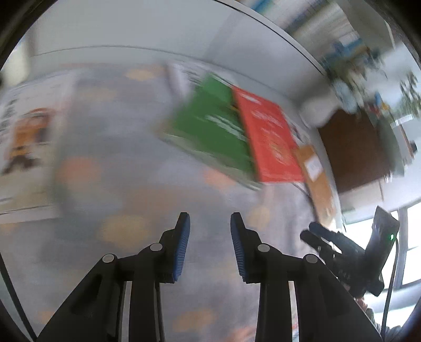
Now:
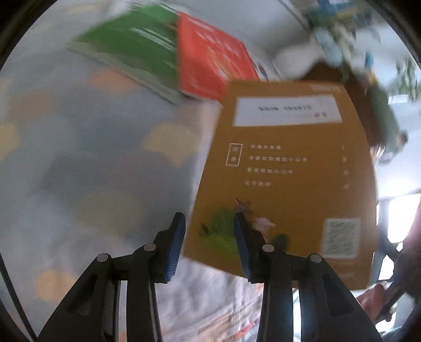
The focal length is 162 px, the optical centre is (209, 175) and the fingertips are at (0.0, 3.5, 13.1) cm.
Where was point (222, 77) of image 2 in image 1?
[279, 158]
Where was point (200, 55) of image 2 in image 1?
[263, 141]
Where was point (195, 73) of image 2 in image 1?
[266, 163]
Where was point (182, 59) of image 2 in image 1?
[254, 149]
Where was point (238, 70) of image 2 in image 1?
[284, 143]
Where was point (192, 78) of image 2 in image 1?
[265, 169]
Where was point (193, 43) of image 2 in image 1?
[255, 128]
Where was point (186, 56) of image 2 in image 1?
[255, 146]
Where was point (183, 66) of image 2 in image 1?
[257, 158]
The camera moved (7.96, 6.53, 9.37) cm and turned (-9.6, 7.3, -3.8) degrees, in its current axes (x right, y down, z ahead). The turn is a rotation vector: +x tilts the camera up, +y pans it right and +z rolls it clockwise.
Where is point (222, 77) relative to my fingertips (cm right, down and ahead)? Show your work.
In image 1: (279, 158)
Lens distortion: too large to triangulate
Depth by eye ≈ 19.5 cm
Right of the camera ≈ 1.9 cm
Down from the camera ≈ -13.7 cm
From the fingertips = (right, down, depth) - fingertips = (1.9, -13.7, 19.5) - (0.0, 3.5, 13.1) = (1.9, -17.2, 6.4) cm
Between the fingers? no
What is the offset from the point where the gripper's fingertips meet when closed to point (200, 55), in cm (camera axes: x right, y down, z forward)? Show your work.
In image 1: (263, 141)
Lens distortion: too large to triangulate
Depth by eye ≈ 18.1 cm
Right of the camera ≈ -1.2 cm
Down from the camera ≈ -16.8 cm
From the fingertips = (right, down, depth) - fingertips = (-1.2, -16.8, 18.1) - (0.0, 3.5, 13.1) = (-1.2, -20.3, 5.0) cm
Between the fingers? no
